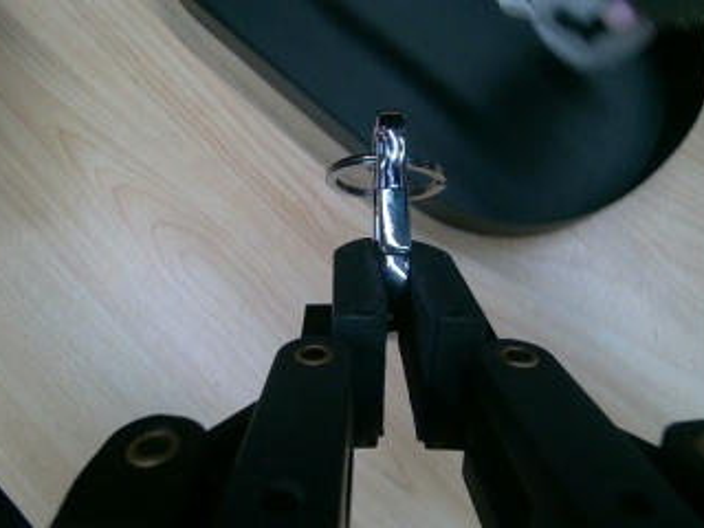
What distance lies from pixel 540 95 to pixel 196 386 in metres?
0.214

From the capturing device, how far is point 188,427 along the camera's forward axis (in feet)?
0.198

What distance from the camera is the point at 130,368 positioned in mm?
226

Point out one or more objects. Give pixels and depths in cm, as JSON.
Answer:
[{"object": "black tray", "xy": [588, 141], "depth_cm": 22.4}, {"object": "metal clasp", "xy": [390, 199], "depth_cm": 9.6}]

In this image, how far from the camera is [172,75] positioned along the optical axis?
250mm

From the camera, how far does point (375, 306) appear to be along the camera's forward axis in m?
0.080

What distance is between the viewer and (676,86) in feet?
0.723

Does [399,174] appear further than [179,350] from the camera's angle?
No

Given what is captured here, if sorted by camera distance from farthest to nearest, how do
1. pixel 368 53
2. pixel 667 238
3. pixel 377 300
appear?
pixel 368 53
pixel 667 238
pixel 377 300

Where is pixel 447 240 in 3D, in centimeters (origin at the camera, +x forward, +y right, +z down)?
(22.5, 4.5, -1.1)

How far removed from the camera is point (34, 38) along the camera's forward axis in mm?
260

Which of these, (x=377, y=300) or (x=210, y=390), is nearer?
(x=377, y=300)

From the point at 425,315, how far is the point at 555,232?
0.544ft

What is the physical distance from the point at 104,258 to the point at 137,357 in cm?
5.3

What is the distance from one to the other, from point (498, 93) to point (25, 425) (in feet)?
0.910

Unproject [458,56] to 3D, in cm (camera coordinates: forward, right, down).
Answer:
(23.6, 5.3, -10.3)

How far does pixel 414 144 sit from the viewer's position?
23.2 centimetres

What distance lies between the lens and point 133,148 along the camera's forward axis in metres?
0.245
